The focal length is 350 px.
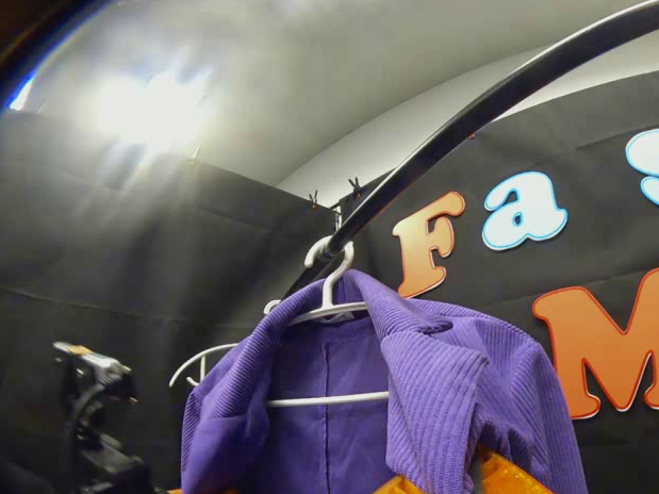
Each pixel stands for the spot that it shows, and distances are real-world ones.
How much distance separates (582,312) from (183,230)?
1290 millimetres

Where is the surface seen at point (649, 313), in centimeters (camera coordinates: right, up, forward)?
(58.8, -12.2, 41.6)

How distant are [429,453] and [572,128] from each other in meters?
1.016

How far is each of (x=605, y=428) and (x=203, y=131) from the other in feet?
9.561

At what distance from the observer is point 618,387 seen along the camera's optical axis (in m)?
0.412

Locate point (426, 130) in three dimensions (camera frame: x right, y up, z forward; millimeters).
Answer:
(464, 723, 1697)

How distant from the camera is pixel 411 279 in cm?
99.7

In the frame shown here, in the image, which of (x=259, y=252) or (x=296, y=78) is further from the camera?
(x=296, y=78)

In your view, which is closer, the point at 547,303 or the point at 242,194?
the point at 547,303

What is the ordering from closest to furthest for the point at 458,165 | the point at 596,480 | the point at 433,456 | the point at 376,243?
the point at 433,456
the point at 596,480
the point at 458,165
the point at 376,243

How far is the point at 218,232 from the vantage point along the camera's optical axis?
4.164 ft

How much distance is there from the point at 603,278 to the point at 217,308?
1.138m

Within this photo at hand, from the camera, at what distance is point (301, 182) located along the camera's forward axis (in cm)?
264.9

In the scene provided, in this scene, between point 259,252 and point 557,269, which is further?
point 259,252

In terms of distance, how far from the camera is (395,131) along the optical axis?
1.943 m

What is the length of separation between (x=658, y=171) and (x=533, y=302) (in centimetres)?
48.0

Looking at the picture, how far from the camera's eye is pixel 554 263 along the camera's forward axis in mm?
638

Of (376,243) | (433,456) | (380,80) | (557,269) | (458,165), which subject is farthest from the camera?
(380,80)

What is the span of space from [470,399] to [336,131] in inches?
101.37

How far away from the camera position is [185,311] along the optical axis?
1.101 metres

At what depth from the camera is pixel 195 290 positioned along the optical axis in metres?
1.145

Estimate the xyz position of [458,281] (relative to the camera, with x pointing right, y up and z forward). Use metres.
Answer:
(0.339, -0.102, 0.849)

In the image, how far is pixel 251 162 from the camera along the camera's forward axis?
2.790 metres
